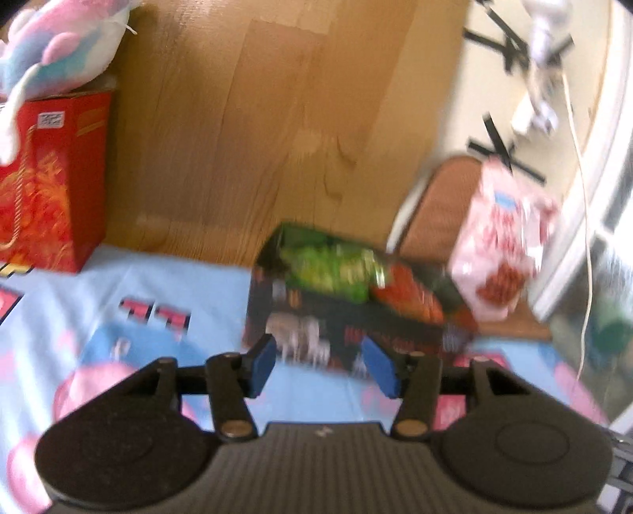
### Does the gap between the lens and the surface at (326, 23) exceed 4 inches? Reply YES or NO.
YES.

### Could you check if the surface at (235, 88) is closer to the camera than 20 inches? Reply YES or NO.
YES.

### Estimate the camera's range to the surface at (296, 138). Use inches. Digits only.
12.7

